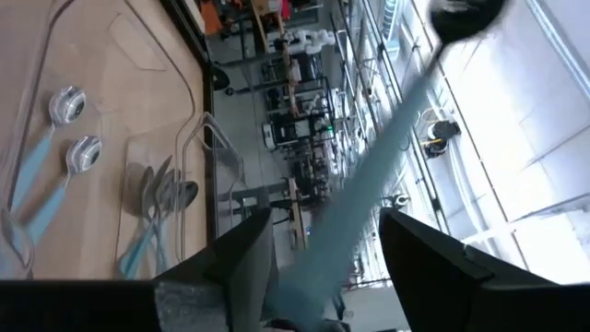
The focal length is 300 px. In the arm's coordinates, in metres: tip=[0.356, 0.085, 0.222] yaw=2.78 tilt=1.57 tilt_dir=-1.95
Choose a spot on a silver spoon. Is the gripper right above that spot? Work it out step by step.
Silver spoon: pixel (83, 153)
Going straight down, the gripper lands: left of the image
Gap right in the image ≈ -0.012 m, ignoring height (the point only appears right of the landing spot because of the viewpoint)
Gap up in the image ≈ 0.177 m
Image right, in the arm's axes = (cos(yaw), sin(yaw)) = (cos(2.78), sin(2.78)) = (-0.935, 0.354)
Image up, in the arm's axes = (-sin(yaw), cos(yaw)) = (-0.354, -0.935)
Move = gap right × image right + gap up × image up = -0.012 × (-0.935, 0.354) + 0.177 × (-0.354, -0.935) = (-0.051, -0.170) m
New position = tip + move = (0.356, 0.085) + (-0.051, -0.170) = (0.305, -0.085) m
Distance to move = √((-0.051)² + (-0.170)²) = 0.177 m
Lined up (within 0.02 m)? 0.177 ≥ 0.02, so no
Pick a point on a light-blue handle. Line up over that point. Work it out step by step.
Light-blue handle: pixel (31, 165)
Going straight down, the gripper lands: left of the image
Gap right in the image ≈ -0.019 m, ignoring height (the point only appears right of the landing spot because of the viewpoint)
Gap up in the image ≈ 0.131 m
Image right, in the arm's axes = (cos(yaw), sin(yaw)) = (cos(2.78), sin(2.78)) = (-0.935, 0.354)
Image up, in the arm's axes = (-sin(yaw), cos(yaw)) = (-0.354, -0.935)
Move = gap right × image right + gap up × image up = -0.019 × (-0.935, 0.354) + 0.131 × (-0.354, -0.935) = (-0.029, -0.129) m
New position = tip + move = (0.356, 0.085) + (-0.029, -0.129) = (0.327, -0.044) m
Distance to move = √((-0.029)² + (-0.129)²) = 0.132 m
Lined up already (within 0.02 m)? 0.132 ≥ 0.02, so no
